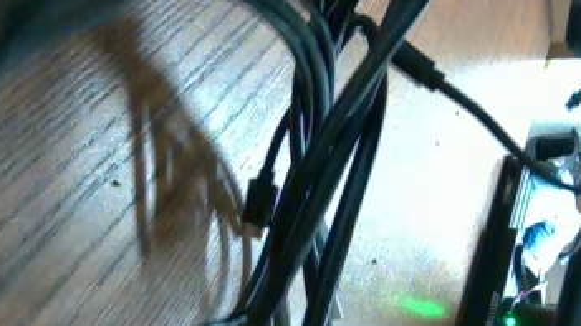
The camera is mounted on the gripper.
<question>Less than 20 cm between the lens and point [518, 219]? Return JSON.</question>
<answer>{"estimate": false}</answer>
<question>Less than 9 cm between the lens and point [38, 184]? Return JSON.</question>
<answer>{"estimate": false}</answer>
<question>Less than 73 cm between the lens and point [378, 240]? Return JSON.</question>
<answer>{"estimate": true}</answer>
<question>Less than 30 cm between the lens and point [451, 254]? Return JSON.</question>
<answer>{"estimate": false}</answer>
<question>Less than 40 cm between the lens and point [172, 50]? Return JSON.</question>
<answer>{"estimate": true}</answer>
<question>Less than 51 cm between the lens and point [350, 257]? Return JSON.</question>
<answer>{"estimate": true}</answer>
